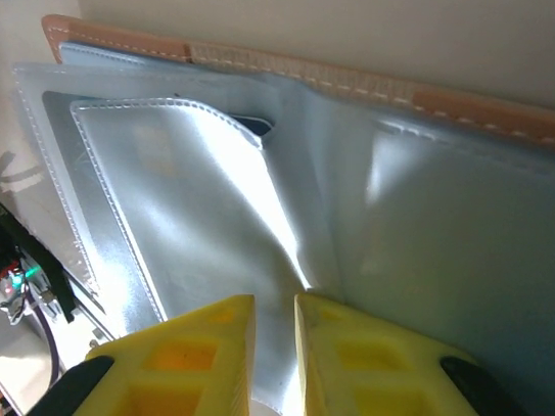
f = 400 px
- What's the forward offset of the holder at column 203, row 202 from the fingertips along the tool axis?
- 0.8 cm
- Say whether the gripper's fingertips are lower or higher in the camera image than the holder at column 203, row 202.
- lower
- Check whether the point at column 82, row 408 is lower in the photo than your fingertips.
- yes
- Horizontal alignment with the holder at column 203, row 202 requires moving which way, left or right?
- left
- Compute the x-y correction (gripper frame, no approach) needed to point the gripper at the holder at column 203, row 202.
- left 1.7 cm, up 2.6 cm
